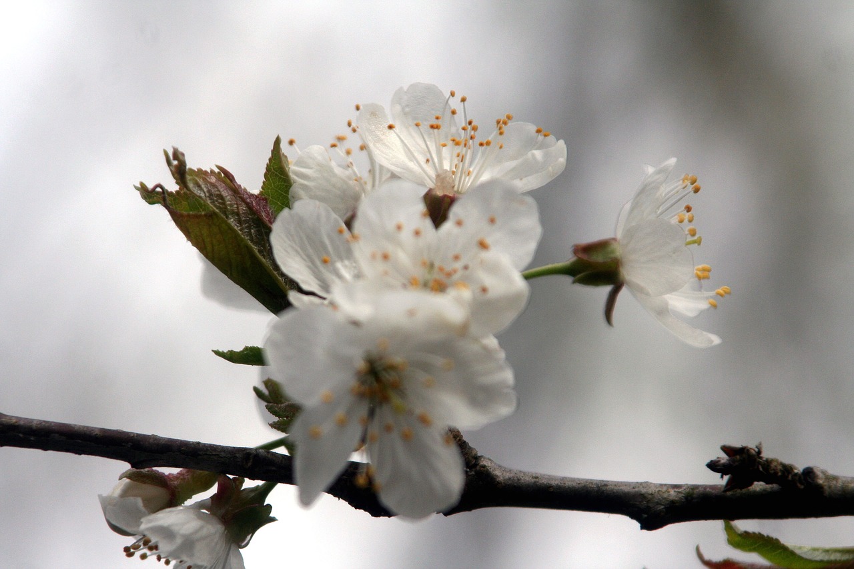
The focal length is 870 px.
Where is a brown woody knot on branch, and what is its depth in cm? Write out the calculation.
Pixel: (762, 470)
Edge pixels: (708, 461), (825, 480)
Span in pixels = √((825 - 708)² + (480 - 461)²) = 119 px
Actual span ≈ 1.4 cm
Depth = focal length × actual span / span in pixels = 870 × 1.4 / 119 = 10.2 cm
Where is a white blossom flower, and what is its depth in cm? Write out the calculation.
Pixel: (416, 249)
Edge pixels: (270, 239), (531, 252)
Span in pixels = √((531 - 270)² + (252 - 239)²) = 261 px
Actual span ≈ 2.6 cm
Depth = focal length × actual span / span in pixels = 870 × 2.6 / 261 = 8.7 cm
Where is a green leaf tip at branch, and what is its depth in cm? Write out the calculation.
Pixel: (228, 225)
Edge pixels: (165, 153), (289, 289)
Span in pixels = √((289 - 165)² + (289 - 153)²) = 184 px
Actual span ≈ 2.1 cm
Depth = focal length × actual span / span in pixels = 870 × 2.1 / 184 = 9.9 cm
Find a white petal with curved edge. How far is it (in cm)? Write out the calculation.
Pixel: (325, 440)
Edge pixels: (301, 501), (349, 383)
Span in pixels = √((349 - 301)² + (501 - 383)²) = 127 px
Actual span ≈ 1.1 cm
Depth = focal length × actual span / span in pixels = 870 × 1.1 / 127 = 7.5 cm
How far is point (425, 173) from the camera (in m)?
0.113
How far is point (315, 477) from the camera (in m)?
0.078
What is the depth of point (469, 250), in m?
0.087
